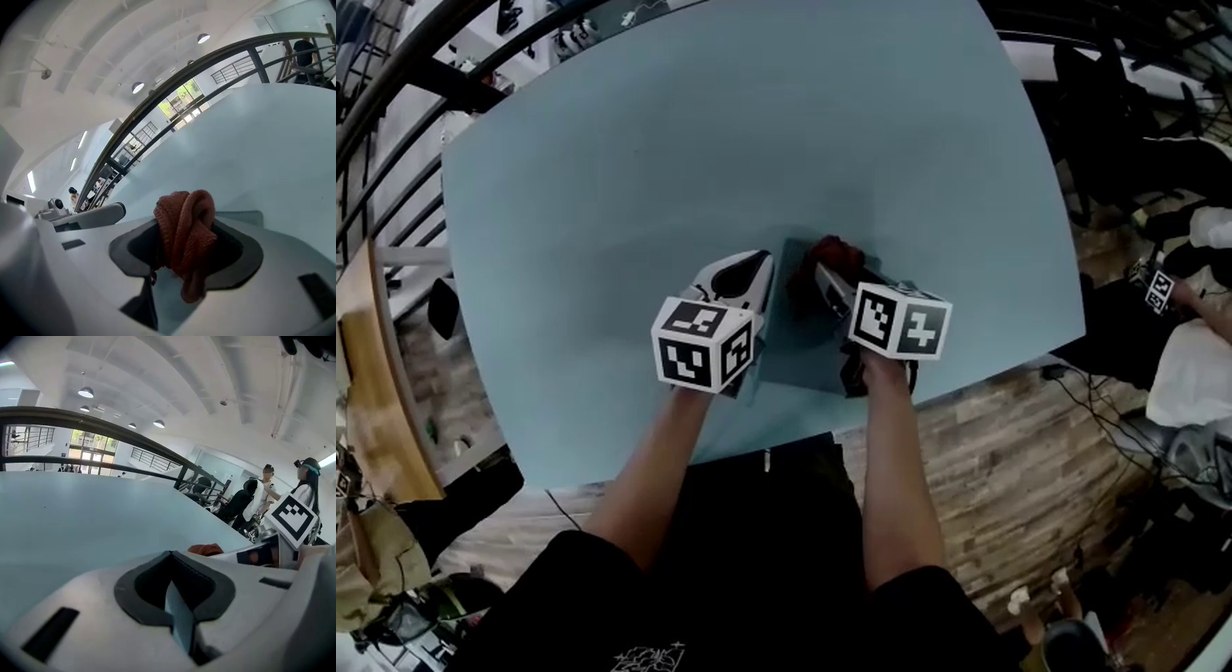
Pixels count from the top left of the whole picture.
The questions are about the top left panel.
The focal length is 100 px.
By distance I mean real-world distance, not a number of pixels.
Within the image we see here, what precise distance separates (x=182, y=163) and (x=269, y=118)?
9.59 inches

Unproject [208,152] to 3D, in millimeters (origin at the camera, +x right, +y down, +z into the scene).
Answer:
(94, -37, 218)

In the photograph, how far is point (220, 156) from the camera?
177mm

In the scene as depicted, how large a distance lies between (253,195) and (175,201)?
0.317 ft

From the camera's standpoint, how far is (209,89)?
15.210 feet

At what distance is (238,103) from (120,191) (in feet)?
2.44

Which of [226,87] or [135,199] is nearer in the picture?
[135,199]

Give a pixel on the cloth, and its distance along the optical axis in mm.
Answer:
[183,220], 73 mm

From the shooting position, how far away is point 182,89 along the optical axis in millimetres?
5091

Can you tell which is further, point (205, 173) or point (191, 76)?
point (191, 76)

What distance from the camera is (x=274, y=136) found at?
0.345 ft

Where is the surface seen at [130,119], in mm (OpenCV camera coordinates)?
(-265, -324, 633)

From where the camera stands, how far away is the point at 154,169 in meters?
0.39

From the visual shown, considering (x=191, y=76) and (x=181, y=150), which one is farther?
(x=191, y=76)

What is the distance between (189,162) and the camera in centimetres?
24.6

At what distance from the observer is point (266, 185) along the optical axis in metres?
0.08

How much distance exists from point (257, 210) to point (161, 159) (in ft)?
1.19

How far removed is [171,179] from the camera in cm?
25.7
